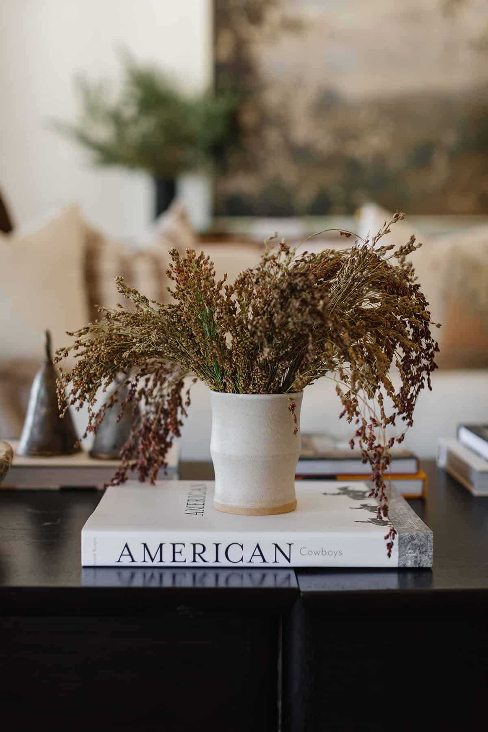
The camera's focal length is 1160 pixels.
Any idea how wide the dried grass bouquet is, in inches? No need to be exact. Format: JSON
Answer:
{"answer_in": 13}
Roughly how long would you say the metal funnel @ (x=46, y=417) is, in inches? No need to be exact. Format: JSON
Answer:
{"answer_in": 6}
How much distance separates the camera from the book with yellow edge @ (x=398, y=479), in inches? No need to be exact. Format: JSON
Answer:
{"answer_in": 52}
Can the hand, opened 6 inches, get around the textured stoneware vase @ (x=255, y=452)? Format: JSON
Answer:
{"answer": true}
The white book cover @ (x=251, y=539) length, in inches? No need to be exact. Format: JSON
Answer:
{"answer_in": 12}
